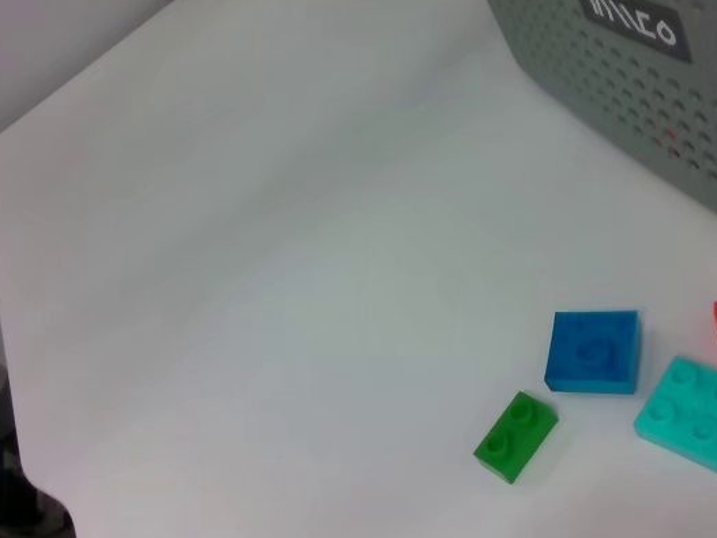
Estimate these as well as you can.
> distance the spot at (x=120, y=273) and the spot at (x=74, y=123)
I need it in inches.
About 8.3 in.
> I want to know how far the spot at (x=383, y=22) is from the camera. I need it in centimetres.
Roughly 53.7 cm.
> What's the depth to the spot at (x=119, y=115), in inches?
About 25.1 in from the camera.
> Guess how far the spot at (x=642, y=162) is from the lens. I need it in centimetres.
It's 35.4 cm away.
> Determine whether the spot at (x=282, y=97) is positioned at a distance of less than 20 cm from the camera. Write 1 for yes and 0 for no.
0
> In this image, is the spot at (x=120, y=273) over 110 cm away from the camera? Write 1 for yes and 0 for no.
0
